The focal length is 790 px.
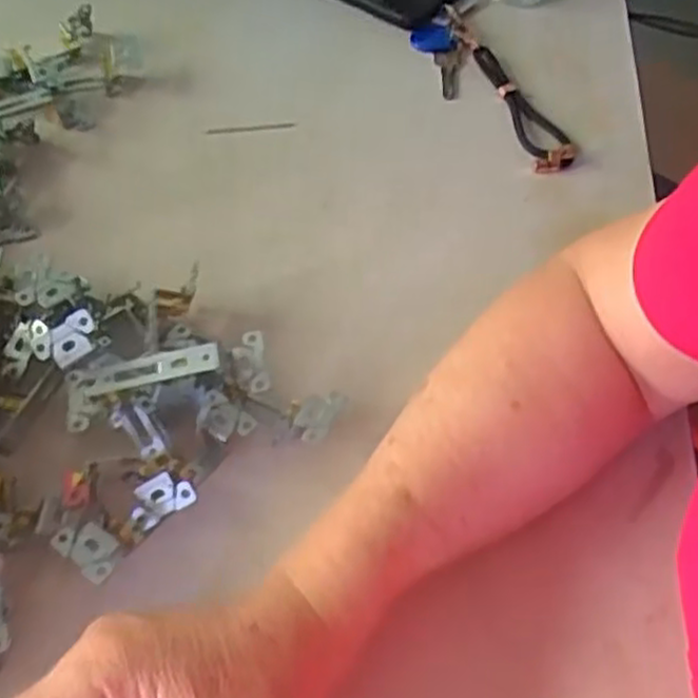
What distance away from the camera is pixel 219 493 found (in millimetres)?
407

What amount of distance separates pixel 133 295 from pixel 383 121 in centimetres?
23.4

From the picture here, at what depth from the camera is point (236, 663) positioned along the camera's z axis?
0.282 m

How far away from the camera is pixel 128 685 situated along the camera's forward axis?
0.272 meters

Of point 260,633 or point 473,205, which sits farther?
point 473,205

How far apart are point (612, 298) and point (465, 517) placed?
0.121 meters

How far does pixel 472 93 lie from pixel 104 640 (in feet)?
1.513

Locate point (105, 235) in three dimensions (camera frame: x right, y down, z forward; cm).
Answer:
(-15.1, -7.0, 50.3)

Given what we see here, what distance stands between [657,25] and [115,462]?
2.069 meters

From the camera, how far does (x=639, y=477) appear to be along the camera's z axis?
410 mm

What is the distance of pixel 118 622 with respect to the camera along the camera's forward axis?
0.937 feet

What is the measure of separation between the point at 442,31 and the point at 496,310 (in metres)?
0.334

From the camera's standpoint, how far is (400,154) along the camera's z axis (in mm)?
553

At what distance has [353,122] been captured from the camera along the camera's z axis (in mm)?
586

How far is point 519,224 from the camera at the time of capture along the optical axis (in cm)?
51.6

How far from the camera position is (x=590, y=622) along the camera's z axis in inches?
14.21

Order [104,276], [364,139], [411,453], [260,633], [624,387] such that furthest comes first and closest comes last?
[364,139], [104,276], [624,387], [411,453], [260,633]

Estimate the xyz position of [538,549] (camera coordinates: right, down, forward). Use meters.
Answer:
(0.092, 0.098, 0.375)

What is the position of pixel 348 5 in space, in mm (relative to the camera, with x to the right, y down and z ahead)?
(0, -283, 655)

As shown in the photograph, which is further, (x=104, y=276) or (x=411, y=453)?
(x=104, y=276)

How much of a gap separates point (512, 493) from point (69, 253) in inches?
12.30

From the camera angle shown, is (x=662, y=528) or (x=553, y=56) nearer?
(x=662, y=528)

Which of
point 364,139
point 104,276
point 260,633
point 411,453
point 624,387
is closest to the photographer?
point 260,633
